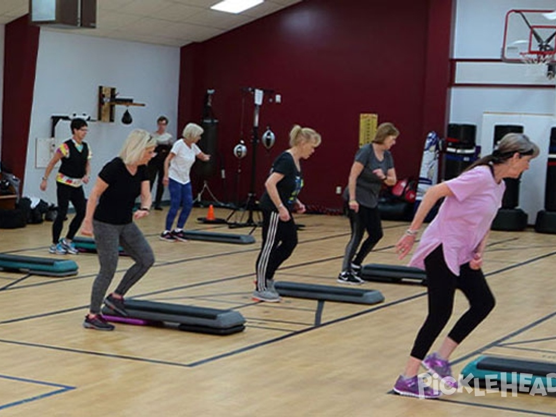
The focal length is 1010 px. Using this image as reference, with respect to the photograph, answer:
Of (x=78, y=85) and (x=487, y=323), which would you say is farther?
(x=78, y=85)

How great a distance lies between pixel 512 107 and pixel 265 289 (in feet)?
31.6

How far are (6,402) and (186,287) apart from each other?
13.4 ft

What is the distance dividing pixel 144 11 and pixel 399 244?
462 inches

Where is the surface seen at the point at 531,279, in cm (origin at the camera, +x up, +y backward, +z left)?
(-74, -1050, -264)

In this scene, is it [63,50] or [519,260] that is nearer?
[519,260]

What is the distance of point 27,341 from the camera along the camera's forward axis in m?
6.65

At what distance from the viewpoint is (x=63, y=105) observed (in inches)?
641

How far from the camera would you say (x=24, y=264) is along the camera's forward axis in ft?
31.6

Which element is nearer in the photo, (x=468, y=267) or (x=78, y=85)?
(x=468, y=267)

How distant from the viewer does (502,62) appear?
1684 cm

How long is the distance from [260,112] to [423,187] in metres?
3.70

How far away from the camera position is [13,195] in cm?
1447

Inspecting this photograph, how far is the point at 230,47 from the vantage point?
62.3ft

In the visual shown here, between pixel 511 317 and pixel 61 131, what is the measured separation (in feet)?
32.7

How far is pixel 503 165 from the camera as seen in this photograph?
17.5 feet

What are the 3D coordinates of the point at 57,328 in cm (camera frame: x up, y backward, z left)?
(-84, -714, 156)

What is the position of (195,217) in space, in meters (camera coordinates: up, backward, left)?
(-0.15, -16.72, 1.36)

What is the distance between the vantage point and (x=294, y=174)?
8.19 metres

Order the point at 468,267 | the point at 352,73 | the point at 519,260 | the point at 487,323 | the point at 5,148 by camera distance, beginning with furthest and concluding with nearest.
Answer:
the point at 352,73
the point at 5,148
the point at 519,260
the point at 487,323
the point at 468,267

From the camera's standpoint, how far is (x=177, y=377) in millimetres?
5793

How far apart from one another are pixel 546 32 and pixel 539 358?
1043cm

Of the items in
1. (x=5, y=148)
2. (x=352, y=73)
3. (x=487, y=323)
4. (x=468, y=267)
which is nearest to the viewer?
(x=468, y=267)
